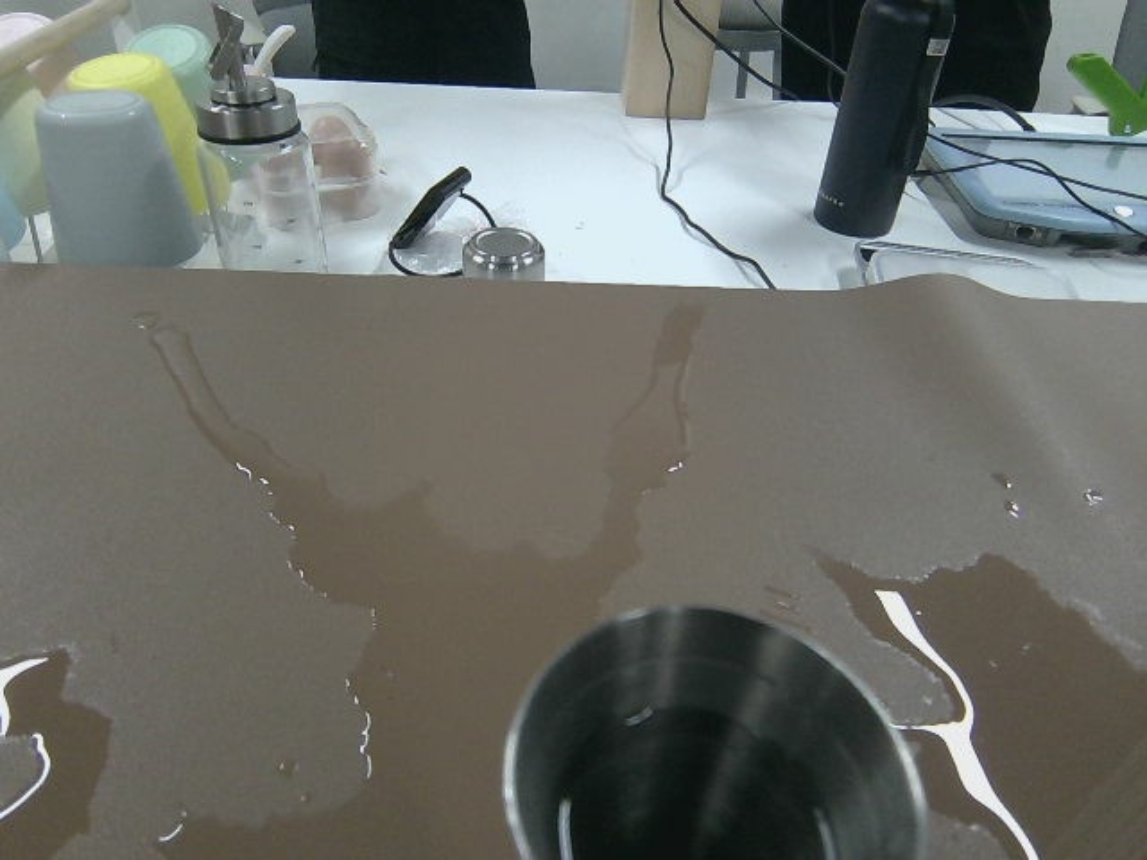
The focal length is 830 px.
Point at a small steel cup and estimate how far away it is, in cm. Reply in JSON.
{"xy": [687, 733], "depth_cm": 11.6}
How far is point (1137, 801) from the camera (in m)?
0.218
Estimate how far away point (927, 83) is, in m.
0.651
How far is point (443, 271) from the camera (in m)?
0.634
